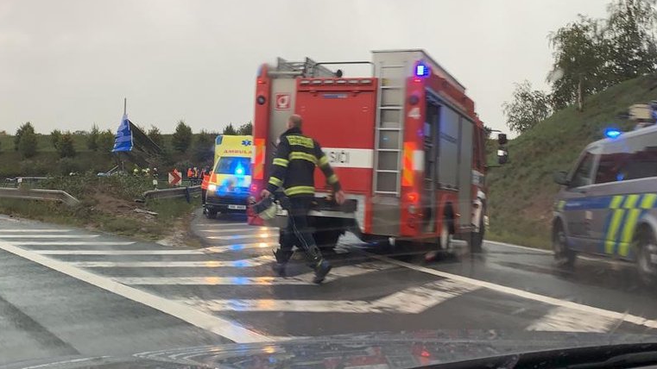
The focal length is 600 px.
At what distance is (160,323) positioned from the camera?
5385mm

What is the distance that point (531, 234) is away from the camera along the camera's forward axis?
67.2 ft

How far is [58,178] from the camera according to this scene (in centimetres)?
1783

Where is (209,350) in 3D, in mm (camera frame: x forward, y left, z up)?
(2891, 574, -800)

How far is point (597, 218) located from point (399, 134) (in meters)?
3.09

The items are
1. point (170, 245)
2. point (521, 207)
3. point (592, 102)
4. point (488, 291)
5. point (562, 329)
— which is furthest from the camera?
point (592, 102)

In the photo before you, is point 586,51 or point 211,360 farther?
point 586,51

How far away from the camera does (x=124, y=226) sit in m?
13.1

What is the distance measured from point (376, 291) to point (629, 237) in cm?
340

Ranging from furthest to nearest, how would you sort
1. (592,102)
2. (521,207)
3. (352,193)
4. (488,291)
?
(592,102) > (521,207) > (352,193) > (488,291)

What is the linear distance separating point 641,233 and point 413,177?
9.89ft

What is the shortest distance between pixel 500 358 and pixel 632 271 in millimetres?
7771

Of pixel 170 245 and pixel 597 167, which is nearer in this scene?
pixel 597 167

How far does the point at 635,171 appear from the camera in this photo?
7963mm

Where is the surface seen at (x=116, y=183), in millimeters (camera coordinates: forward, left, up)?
(17778, 6346, 38)

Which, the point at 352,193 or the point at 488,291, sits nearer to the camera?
the point at 488,291

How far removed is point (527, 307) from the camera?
266 inches

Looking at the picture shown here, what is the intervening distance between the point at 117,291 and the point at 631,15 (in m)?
29.8

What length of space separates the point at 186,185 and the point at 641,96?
21.9m

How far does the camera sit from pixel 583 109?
3405cm

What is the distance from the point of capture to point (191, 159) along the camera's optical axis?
132ft

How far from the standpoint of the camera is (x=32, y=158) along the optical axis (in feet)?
140

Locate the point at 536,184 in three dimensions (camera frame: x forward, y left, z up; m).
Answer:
(30.61, -10.39, 0.02)
